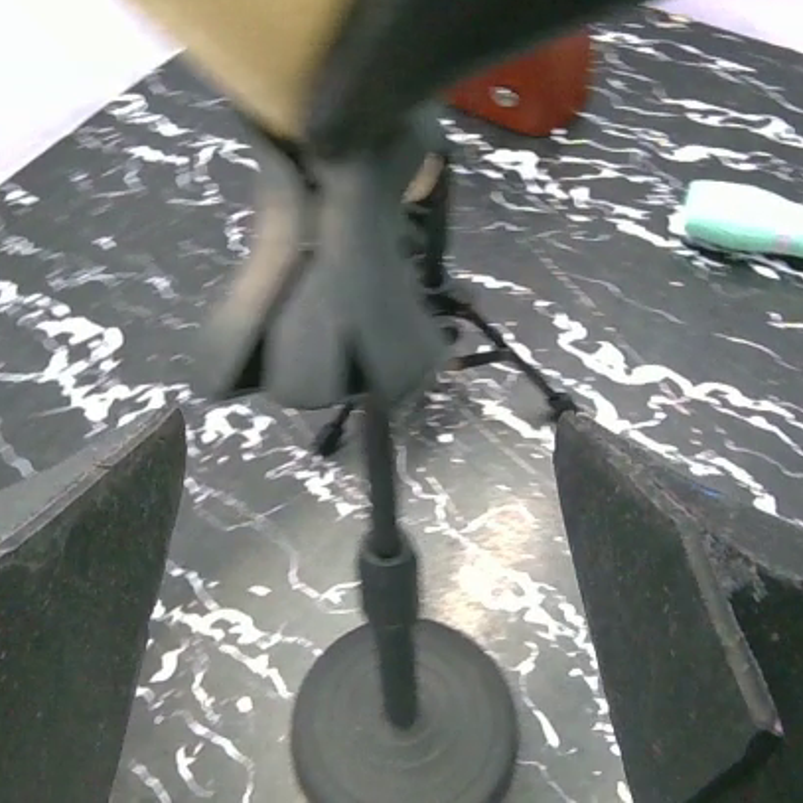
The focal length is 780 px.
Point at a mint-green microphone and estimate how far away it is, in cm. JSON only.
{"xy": [744, 219], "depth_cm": 52.7}
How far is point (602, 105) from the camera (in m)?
0.662
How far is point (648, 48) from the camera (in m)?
0.705
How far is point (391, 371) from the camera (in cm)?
16.7
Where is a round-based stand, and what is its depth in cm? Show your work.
Location: (456, 754)
Edges: (294, 711), (513, 711)
Apparent span = 513 - 294 = 219 px
Physical span ~ 11.2 cm
Distance from the camera = focal length * physical span / apparent span = 780 * 11.2 / 219 = 39.9 cm
